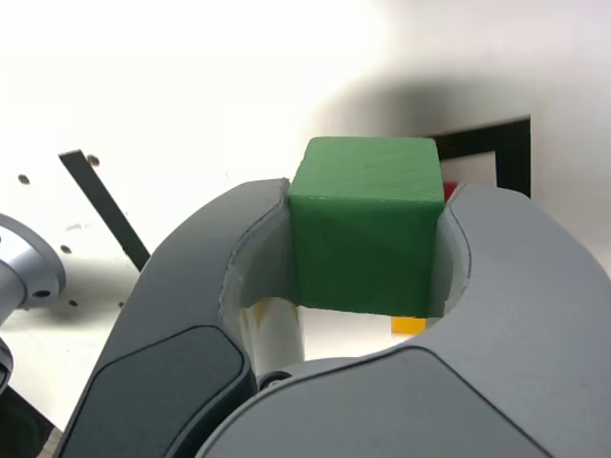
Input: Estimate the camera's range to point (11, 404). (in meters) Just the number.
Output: 0.789
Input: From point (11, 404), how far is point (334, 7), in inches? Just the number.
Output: 35.6
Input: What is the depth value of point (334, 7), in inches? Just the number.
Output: 8.4
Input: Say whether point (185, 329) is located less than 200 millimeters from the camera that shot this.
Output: yes
